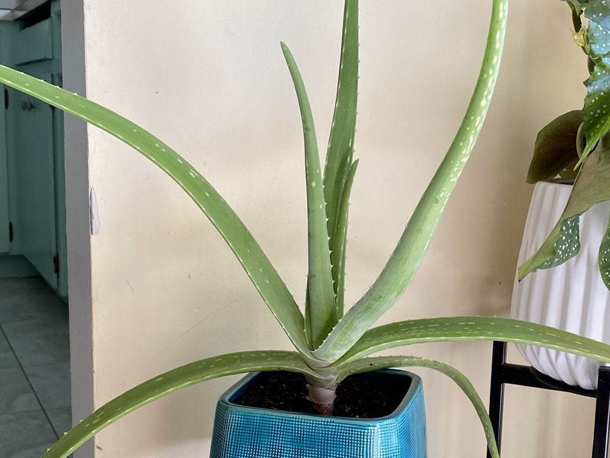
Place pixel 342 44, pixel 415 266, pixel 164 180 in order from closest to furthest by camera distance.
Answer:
pixel 415 266 < pixel 342 44 < pixel 164 180

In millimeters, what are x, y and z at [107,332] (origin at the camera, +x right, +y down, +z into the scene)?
(-216, 113, 912)

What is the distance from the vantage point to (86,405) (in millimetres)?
947

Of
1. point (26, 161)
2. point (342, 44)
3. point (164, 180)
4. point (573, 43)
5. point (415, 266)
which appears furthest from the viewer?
point (26, 161)

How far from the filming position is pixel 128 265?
915mm

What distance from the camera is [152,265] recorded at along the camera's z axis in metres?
0.93

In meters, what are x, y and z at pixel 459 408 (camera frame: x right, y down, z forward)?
(0.21, 0.25, 1.13)

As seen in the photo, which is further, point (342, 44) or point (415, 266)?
point (342, 44)

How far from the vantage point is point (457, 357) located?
1116mm

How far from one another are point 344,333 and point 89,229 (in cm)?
39

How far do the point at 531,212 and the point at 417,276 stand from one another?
20 cm

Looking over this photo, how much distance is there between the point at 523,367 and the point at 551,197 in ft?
0.74

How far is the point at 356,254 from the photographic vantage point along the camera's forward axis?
3.37 ft

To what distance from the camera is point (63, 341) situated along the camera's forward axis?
93.8 inches

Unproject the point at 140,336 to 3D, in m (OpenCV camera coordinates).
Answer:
(-0.18, 0.12, 0.93)

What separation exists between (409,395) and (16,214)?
2.67 meters

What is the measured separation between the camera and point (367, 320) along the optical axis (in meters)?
0.63

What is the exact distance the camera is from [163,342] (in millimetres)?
940

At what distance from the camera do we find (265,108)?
96 cm

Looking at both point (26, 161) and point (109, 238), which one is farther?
point (26, 161)

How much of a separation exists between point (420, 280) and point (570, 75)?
355 mm

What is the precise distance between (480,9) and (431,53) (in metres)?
0.09

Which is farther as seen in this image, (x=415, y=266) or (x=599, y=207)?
(x=599, y=207)
